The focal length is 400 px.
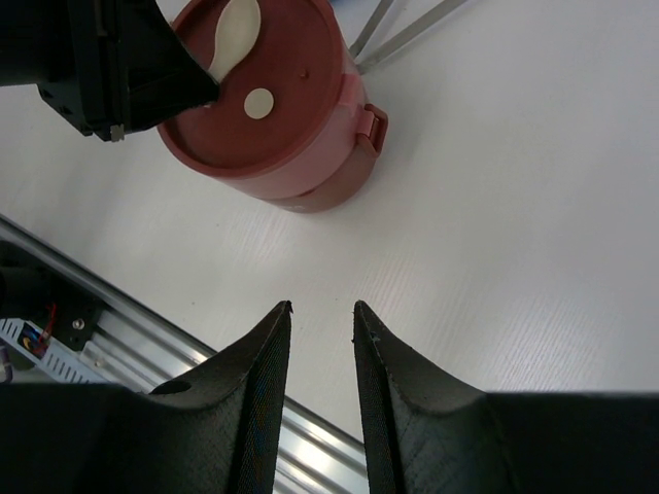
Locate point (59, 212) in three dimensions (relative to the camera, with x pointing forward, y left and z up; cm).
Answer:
(53.1, 35.9, 5.1)

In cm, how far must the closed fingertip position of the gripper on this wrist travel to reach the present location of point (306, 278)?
27.3

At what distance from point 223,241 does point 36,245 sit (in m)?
0.286

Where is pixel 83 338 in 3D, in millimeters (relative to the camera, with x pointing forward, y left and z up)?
(485, 298, -106)

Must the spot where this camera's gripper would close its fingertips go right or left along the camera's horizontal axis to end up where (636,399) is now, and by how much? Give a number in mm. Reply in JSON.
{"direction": "right", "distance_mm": 30}

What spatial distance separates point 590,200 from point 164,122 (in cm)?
35.7

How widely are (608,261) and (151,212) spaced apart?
480 millimetres

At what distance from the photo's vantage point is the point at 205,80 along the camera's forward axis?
0.257m

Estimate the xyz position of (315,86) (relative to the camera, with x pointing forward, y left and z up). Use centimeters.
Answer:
(26.3, 0.9, 10.7)

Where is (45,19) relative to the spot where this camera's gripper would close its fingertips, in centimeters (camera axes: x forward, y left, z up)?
(1.6, 11.4, 11.6)

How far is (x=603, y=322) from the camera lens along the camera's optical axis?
0.339 meters

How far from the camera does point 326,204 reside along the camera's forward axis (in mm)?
385

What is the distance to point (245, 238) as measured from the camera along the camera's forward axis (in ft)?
1.464

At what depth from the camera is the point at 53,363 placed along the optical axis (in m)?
0.506

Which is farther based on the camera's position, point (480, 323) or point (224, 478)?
point (480, 323)

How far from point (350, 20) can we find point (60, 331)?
0.503m

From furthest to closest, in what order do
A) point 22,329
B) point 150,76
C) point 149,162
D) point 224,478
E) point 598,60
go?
1. point 22,329
2. point 149,162
3. point 598,60
4. point 150,76
5. point 224,478

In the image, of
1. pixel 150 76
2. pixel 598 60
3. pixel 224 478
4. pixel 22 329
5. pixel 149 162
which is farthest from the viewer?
pixel 22 329

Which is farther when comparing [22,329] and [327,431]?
[22,329]

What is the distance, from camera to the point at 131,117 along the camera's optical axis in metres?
0.221

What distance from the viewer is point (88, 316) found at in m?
0.484

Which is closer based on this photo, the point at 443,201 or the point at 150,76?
the point at 150,76

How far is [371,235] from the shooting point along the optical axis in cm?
40.5

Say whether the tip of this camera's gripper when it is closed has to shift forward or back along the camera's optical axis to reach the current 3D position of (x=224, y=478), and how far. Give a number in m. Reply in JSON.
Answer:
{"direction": "back", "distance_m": 0.087}

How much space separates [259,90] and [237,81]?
2.4 centimetres

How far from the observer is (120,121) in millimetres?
204

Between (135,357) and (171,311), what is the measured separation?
73 mm
